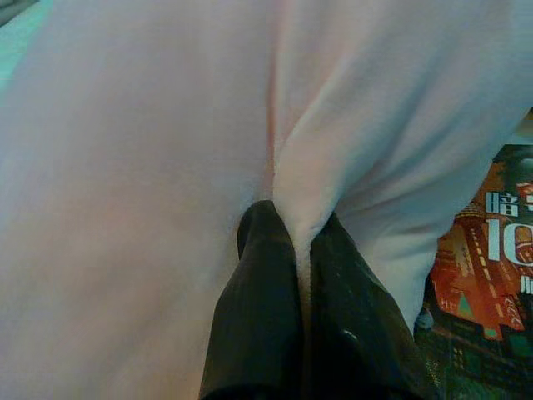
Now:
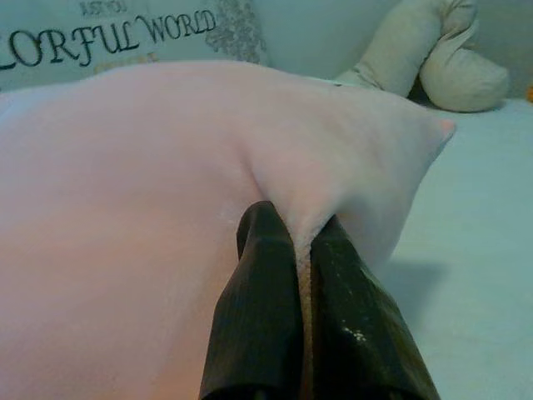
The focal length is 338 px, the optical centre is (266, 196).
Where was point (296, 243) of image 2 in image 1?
moved
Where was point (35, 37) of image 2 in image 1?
out of view
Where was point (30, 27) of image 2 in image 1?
out of view
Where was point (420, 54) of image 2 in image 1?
out of view
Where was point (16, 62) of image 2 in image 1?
out of view
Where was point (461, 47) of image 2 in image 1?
out of view
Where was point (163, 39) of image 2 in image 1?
out of view
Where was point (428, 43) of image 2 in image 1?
out of view
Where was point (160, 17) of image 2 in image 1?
out of view
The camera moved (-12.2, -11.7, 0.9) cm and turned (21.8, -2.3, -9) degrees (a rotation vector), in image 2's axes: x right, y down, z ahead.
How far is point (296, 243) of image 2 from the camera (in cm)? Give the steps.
Match in image 1: it moved, so can't triangulate
Depth by eye ~ 7.4 cm
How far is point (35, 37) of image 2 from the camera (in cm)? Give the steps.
Match in image 1: out of view, so can't triangulate
Depth by eye ~ 57.4 cm
